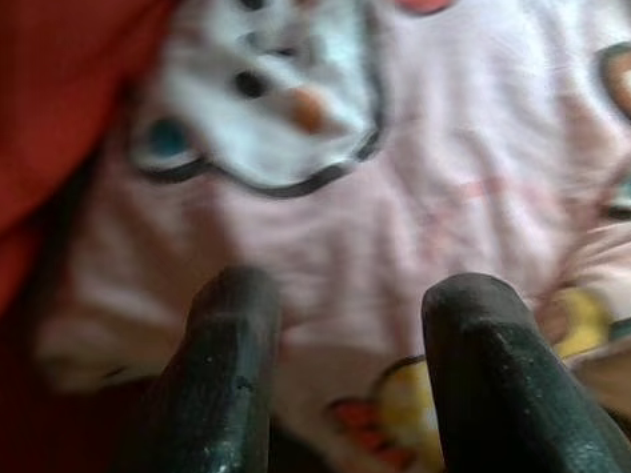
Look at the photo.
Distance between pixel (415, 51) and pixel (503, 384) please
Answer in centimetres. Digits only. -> 34.3
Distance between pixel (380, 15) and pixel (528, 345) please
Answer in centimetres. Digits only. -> 34.6
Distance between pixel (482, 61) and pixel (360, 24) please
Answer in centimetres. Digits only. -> 8.9
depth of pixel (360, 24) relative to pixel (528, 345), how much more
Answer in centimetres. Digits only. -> 29.7
